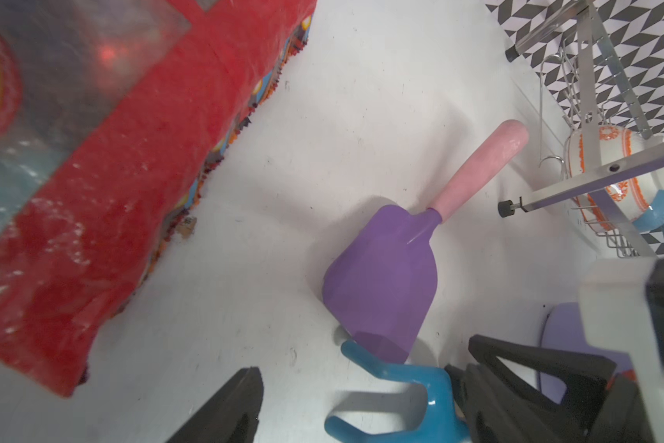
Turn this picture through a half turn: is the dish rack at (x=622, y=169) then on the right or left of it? left
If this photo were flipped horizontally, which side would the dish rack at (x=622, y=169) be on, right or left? left
